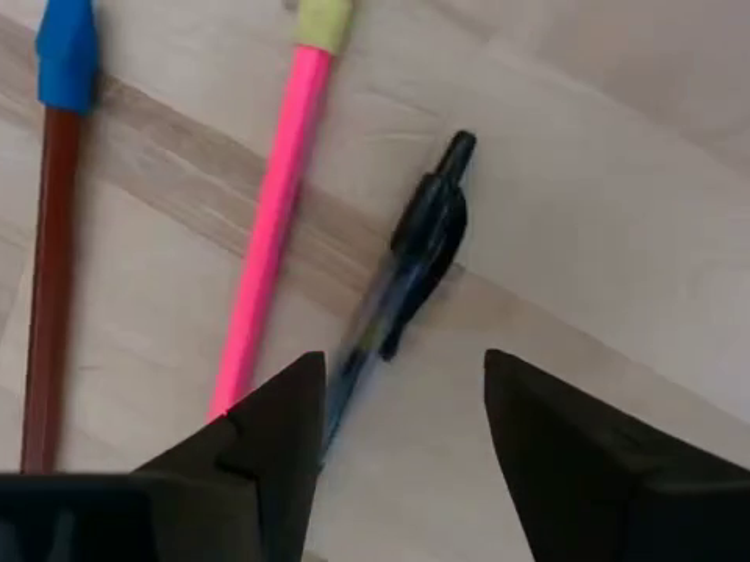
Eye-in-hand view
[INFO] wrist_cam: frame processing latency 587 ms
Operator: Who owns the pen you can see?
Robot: I can't tell who owns the pen from a photo.
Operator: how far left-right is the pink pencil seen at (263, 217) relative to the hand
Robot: 3.1 centimeters to the left
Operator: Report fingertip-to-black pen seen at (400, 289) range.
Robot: 1.8 centimeters
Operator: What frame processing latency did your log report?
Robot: 587 ms
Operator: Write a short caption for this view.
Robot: Pencils and a pen on a wooden surface
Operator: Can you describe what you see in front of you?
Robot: I see a pink pencil with a yellow-green eraser, a brown pencil with a blue eraser cap and a dark pen with a clear barrel on a light wood-grain surface, with black gripper fingers at the bottom.
